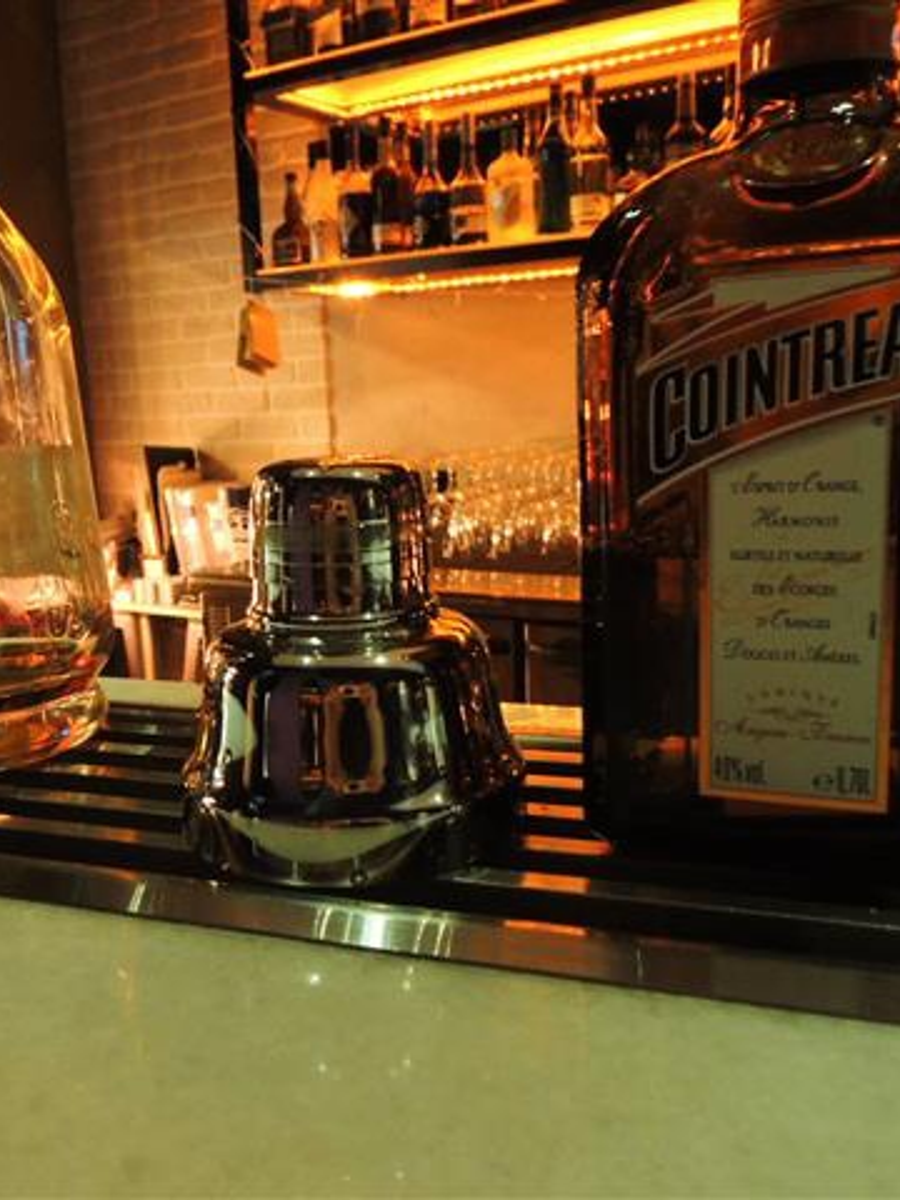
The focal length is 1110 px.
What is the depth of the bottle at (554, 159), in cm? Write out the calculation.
Edges: (554, 86), (554, 234)
Actual size ≈ 31.0 cm
Size in the image = 234 - 86 = 148 px
Distance = focal length * actual size / size in the image = 1110 * 31.0 / 148 = 232.5 cm
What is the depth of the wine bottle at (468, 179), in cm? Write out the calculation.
Edges: (464, 117), (470, 244)
Actual size ≈ 28.0 cm
Size in the image = sqrt((470 - 464)^2 + (244 - 117)^2) = 127 px
Distance = focal length * actual size / size in the image = 1110 * 28.0 / 127 = 244.7 cm
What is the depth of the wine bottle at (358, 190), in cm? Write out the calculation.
Edges: (355, 124), (357, 257)
Actual size ≈ 31.2 cm
Size in the image = sqrt((357 - 355)^2 + (257 - 124)^2) = 133 px
Distance = focal length * actual size / size in the image = 1110 * 31.2 / 133 = 260.4 cm
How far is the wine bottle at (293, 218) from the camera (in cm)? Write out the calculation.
Edges: (287, 170), (293, 266)
Actual size ≈ 23.4 cm
Size in the image = sqrt((293 - 287)^2 + (266 - 170)^2) = 96 px
Distance = focal length * actual size / size in the image = 1110 * 23.4 / 96 = 270.6 cm
